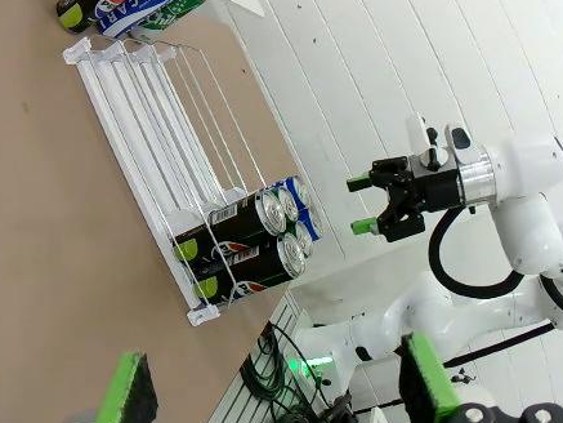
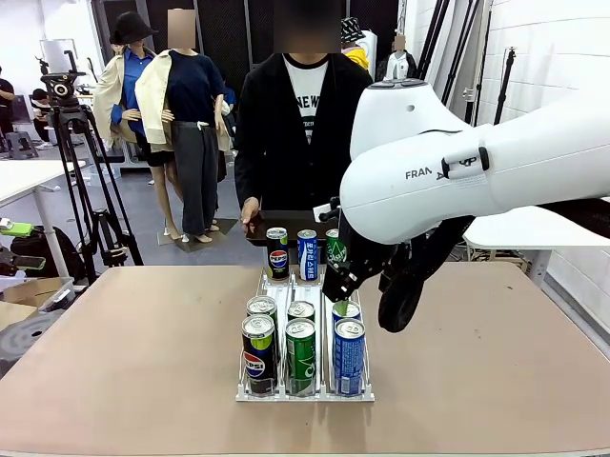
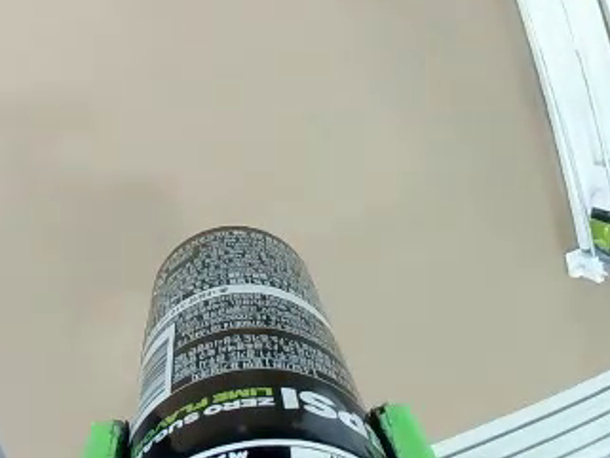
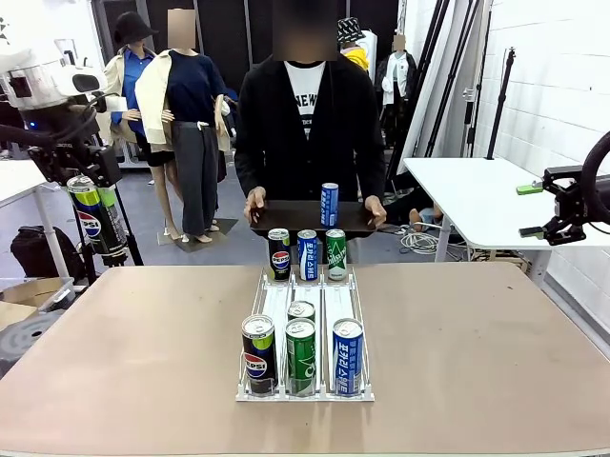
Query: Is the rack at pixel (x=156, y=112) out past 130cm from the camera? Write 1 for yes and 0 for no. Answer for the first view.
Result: 0
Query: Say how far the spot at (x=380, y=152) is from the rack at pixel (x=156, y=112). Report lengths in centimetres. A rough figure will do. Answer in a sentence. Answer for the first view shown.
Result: From the spot at (x=380, y=152) to the rack at pixel (x=156, y=112) it is 155cm.
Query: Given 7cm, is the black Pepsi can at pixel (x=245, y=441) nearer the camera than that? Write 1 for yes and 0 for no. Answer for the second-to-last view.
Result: 0
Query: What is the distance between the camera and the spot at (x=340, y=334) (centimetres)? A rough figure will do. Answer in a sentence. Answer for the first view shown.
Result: The photo places the spot at (x=340, y=334) at a depth of 108cm.
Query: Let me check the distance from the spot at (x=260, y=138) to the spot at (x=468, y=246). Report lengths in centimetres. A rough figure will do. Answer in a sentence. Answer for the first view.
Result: The segment joining the spot at (x=260, y=138) and the spot at (x=468, y=246) has a length of 144cm.
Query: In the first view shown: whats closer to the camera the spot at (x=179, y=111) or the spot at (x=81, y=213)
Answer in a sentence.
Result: Weighing the spot at (x=179, y=111) against the spot at (x=81, y=213) for camera distance, the nearer is the spot at (x=81, y=213).
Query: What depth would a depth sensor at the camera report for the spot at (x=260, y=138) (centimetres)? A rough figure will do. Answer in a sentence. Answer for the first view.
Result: From the lens, the spot at (x=260, y=138) is about 103cm away.
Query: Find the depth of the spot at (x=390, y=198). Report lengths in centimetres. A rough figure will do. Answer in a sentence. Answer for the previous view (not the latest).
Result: The spot at (x=390, y=198) lies at roughly 49cm from the camera.
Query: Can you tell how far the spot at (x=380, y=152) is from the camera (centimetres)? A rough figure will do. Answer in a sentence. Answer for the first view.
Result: The distance from the camera to the spot at (x=380, y=152) is 207cm.
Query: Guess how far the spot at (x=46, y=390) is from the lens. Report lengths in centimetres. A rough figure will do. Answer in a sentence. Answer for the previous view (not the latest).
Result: Along the camera's viewing axis, the spot at (x=46, y=390) is 49cm out.
